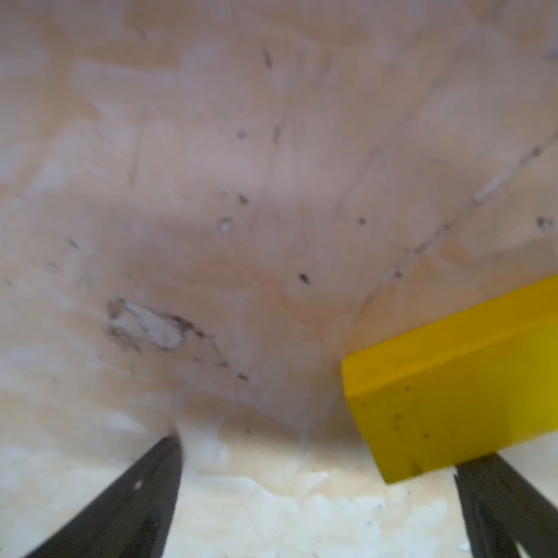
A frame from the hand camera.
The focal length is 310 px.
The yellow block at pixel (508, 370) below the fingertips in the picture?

no

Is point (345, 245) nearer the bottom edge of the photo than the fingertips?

no

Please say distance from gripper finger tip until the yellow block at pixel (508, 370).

0.058m

